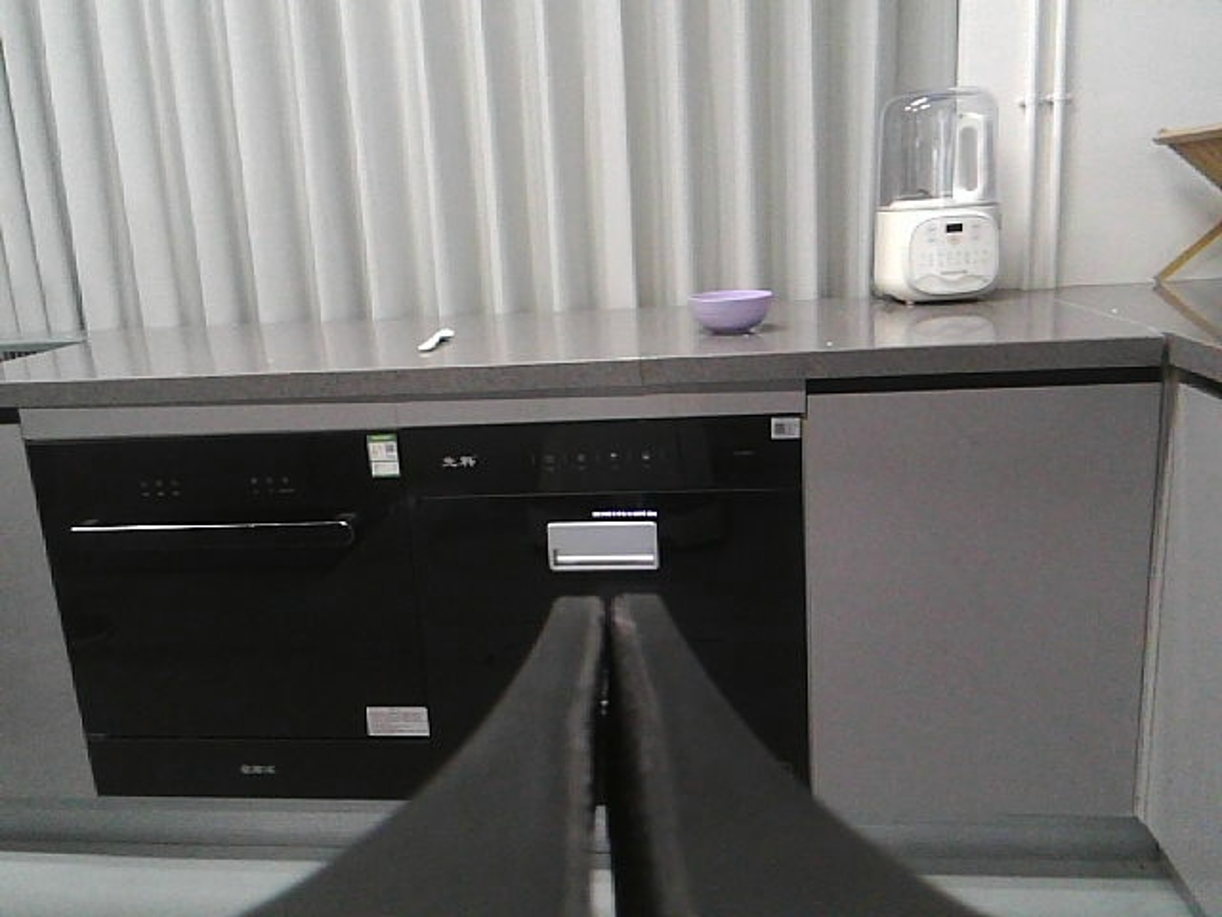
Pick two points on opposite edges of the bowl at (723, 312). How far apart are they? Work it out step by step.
Real size ≈ 11.1 cm
Edges: (694, 312), (766, 312)
Apparent size = 766 − 694 = 72 px
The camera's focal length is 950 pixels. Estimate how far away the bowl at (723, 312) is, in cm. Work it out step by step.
Depth = focal length × real size ÷ apparent size = 950 × 11.1 ÷ 72 = 146.5 cm
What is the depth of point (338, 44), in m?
1.933
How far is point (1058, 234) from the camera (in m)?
1.794
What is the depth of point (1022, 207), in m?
1.790
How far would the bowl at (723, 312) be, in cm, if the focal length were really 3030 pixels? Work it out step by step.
Depth = focal length × real size ÷ apparent size = 3030 × 11.1 ÷ 72 = 467.1 cm
